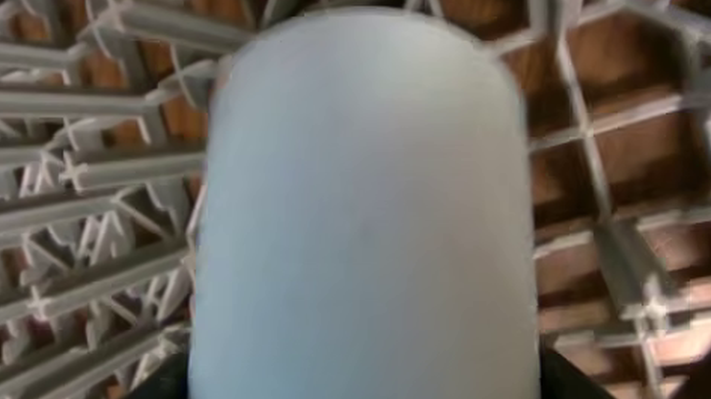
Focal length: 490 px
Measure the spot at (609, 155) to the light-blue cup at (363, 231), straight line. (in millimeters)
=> ~134 millimeters
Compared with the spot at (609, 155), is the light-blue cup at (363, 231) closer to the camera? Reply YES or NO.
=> YES
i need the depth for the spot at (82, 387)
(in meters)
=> ~0.21 meters
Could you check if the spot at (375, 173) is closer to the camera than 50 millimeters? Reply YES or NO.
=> NO
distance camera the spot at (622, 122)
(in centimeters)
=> ~17 centimeters
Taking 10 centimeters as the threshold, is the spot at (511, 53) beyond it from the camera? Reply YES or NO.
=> YES
